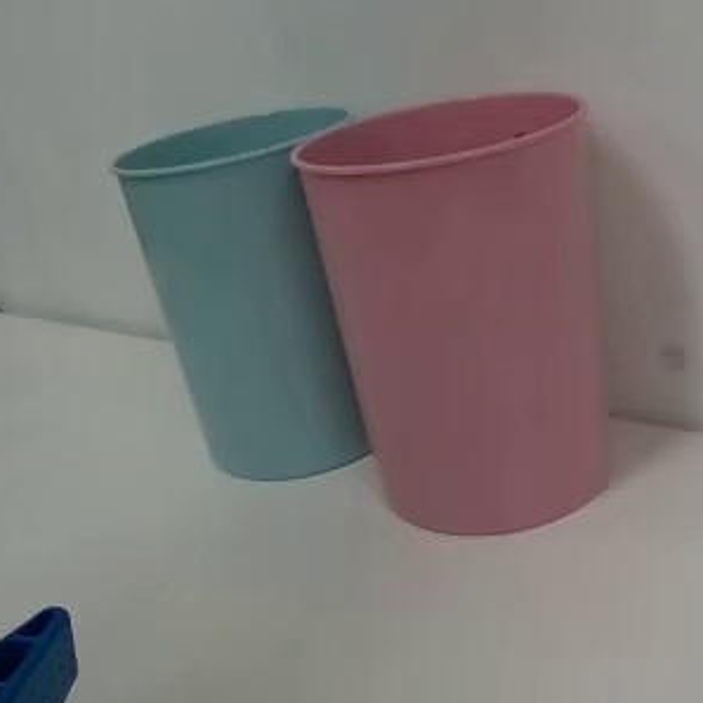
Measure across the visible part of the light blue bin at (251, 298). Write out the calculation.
True size ≈ 26.7 cm
Edge pixels: (229, 122), (250, 480)
Size in pixels = √((250 - 229)² + (480 - 122)²) = 359 px
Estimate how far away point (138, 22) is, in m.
0.756
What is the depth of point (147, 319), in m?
0.932
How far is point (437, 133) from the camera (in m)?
0.591
